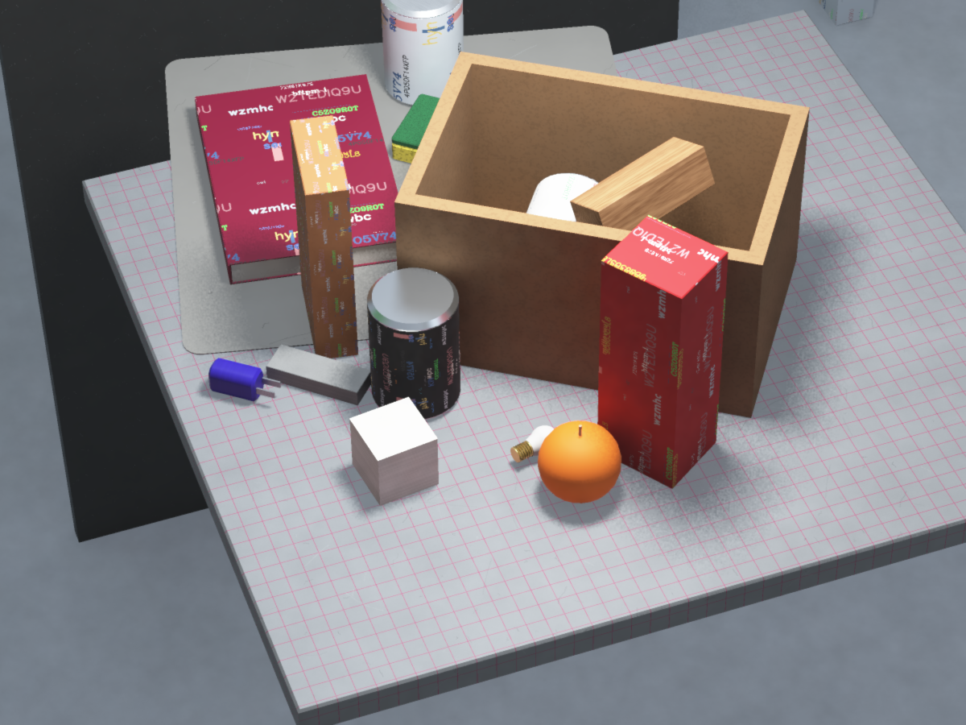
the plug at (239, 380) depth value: 2.43 m
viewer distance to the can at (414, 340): 2.36 m
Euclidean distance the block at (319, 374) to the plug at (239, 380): 0.07 m
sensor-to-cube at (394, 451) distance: 2.33 m
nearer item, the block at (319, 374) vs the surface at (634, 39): the block at (319, 374)
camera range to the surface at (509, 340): 2.44 m
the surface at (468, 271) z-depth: 2.39 m
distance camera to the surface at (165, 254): 2.58 m
